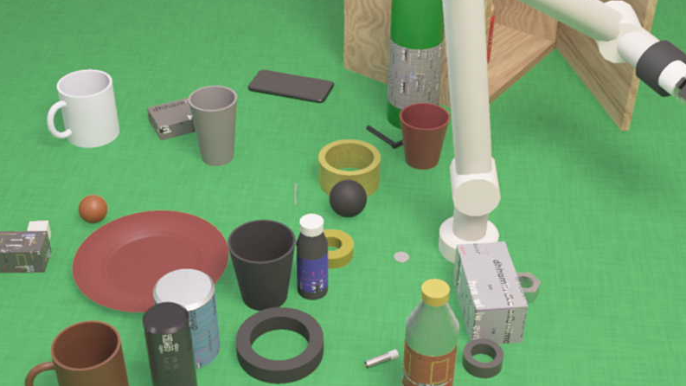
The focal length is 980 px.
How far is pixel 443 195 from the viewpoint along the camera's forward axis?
1517 millimetres

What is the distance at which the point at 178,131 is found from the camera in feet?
5.364

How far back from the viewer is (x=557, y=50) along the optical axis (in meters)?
1.883

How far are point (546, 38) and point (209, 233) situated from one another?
82.1 cm

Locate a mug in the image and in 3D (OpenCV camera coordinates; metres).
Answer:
(86, 112), at (-0.413, -0.129, 1.573)

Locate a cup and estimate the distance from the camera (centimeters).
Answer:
[423,141], 152.7 centimeters

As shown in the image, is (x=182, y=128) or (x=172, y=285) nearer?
(x=172, y=285)

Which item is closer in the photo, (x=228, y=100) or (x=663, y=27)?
(x=228, y=100)

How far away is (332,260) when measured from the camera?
137.0cm

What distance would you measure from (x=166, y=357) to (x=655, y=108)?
101.5 centimetres

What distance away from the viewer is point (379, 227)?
145.4 cm

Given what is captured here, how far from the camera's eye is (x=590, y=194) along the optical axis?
59.92 inches

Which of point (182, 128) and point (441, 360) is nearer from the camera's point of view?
point (441, 360)

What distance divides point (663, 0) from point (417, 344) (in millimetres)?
1260

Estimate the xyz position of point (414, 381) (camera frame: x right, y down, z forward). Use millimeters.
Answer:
(82, 216, 1131)

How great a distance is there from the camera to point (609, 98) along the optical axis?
1.687 meters

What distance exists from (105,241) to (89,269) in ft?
0.200

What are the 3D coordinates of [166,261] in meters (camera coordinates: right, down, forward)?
(-0.249, 0.097, 1.382)

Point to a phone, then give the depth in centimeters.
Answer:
(291, 86), 175.7 centimeters

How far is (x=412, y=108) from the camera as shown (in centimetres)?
156.9
